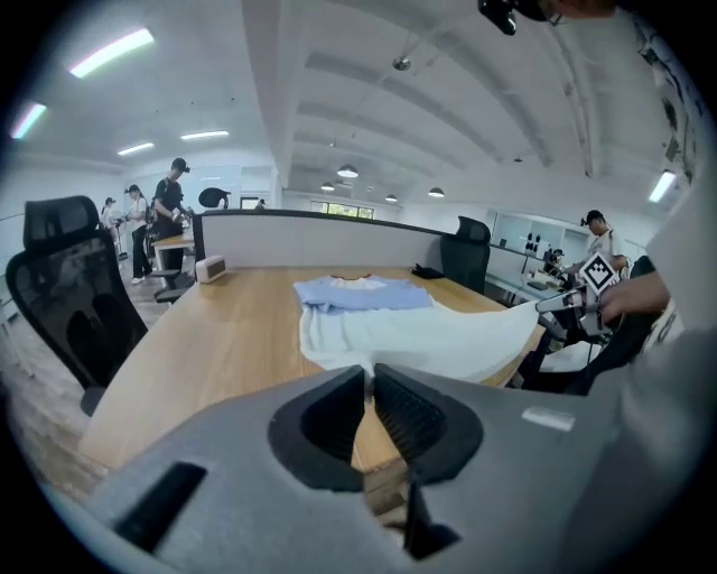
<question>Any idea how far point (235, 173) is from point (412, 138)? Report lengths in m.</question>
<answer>5.046 m.</answer>
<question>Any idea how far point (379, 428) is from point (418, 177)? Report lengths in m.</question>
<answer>7.654 m.</answer>
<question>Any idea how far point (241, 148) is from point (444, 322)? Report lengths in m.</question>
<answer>5.742 m.</answer>
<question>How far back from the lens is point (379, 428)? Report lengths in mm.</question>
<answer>184 mm.</answer>
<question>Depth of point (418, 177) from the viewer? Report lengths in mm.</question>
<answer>6025 mm.</answer>
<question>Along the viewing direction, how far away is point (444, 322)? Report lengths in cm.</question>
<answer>44.2 cm.</answer>
